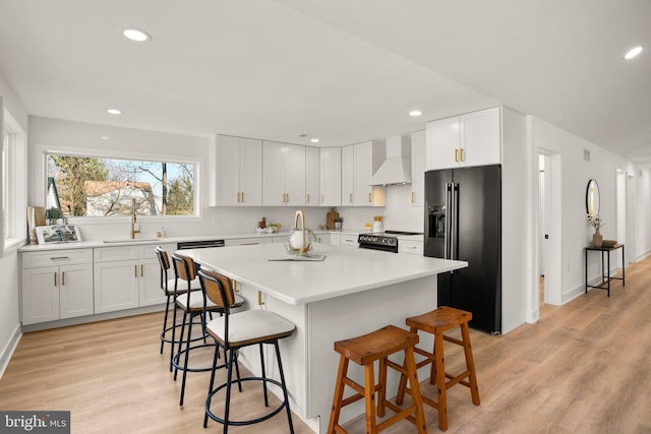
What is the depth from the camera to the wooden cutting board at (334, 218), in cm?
659.0
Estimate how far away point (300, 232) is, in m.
2.885
